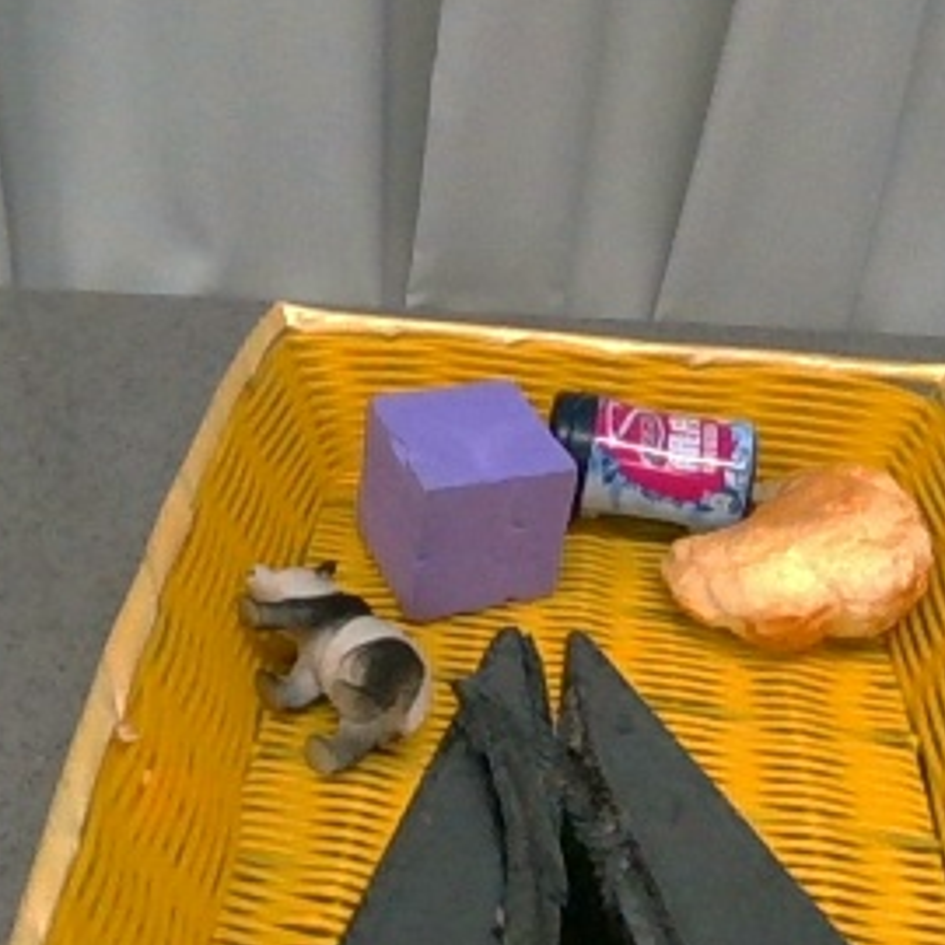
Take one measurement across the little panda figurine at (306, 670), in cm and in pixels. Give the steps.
Actual span ≈ 4.4 cm
Endpoints: (267, 699), (375, 621)
Apparent span = √((375 - 267)² + (699 - 621)²) = 133 px
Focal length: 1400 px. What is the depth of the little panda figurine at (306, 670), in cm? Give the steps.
Distance from the camera = focal length × actual span / apparent span = 1400 × 4.4 / 133 = 46.3 cm
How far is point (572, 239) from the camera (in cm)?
68.1
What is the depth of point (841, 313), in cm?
70.4
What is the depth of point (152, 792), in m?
0.376
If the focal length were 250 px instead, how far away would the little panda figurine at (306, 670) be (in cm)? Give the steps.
Distance from the camera = focal length × actual span / apparent span = 250 × 4.4 / 133 = 8.3 cm
